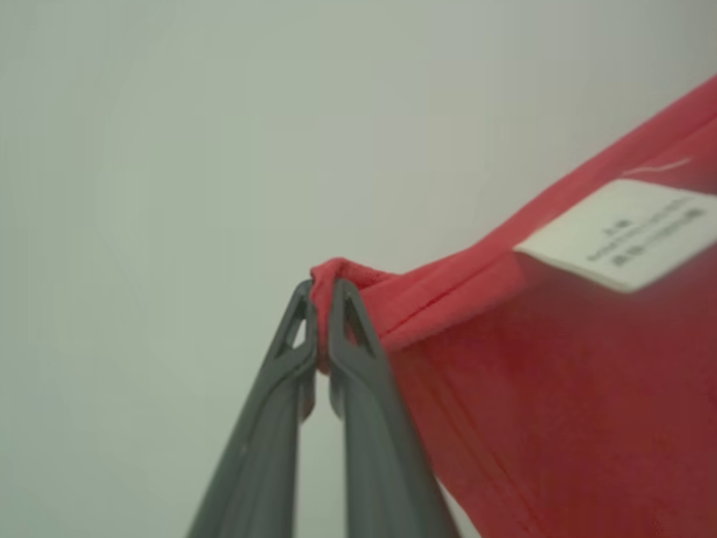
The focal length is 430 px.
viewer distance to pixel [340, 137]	15 in
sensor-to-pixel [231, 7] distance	15 in
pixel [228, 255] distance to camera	15 in
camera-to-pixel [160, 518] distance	13 in
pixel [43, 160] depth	14 in
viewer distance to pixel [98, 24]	14 in
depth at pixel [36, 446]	13 in
